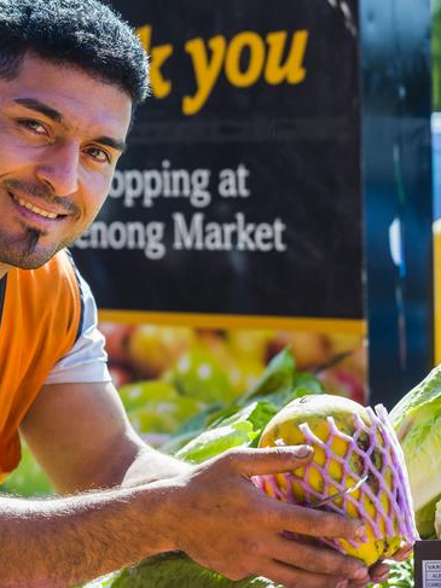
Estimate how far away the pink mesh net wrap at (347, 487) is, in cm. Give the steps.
Endpoints: (336, 396), (336, 550)
Actual size ≈ 28.9 cm
Size in the image = 550 − 396 = 154 px
Focal length ≈ 1050 px
Depth = focal length × actual size / size in the image = 1050 × 28.9 / 154 = 197.0 cm
